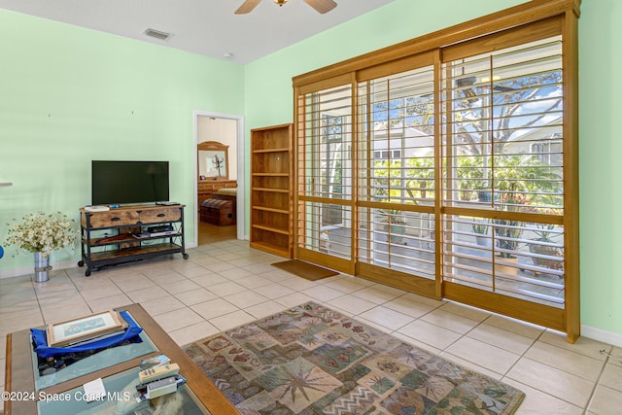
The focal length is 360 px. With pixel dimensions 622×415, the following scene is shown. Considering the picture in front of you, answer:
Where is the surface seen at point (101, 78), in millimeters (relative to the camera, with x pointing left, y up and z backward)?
(2837, 1751, -4840)

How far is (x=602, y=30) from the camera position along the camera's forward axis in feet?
8.46

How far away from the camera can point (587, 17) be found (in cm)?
264

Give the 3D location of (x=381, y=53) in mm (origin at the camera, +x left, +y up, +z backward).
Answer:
(-757, 1650, -3840)

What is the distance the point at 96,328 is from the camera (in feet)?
5.82

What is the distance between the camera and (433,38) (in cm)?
336

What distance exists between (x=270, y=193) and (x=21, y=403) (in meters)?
4.52

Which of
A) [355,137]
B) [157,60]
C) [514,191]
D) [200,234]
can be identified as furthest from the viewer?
[200,234]

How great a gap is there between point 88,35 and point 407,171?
4.46m

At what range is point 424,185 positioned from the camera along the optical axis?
3568 mm

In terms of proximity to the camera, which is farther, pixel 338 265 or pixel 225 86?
pixel 225 86

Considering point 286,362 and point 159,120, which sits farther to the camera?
point 159,120

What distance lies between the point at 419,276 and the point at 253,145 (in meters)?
3.42

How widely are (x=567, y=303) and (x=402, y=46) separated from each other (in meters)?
2.73

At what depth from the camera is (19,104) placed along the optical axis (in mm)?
4270

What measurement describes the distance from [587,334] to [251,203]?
4.49 m

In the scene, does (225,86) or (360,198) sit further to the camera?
(225,86)

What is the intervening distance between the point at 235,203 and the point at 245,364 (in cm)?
605

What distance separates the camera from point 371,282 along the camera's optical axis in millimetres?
4074

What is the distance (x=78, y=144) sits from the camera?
471 cm

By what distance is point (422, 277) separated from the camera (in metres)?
3.63

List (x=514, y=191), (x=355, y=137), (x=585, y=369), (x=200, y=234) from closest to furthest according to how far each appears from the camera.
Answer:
1. (x=585, y=369)
2. (x=514, y=191)
3. (x=355, y=137)
4. (x=200, y=234)

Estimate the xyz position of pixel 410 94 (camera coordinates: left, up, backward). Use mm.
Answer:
(-1040, 1177, -3729)
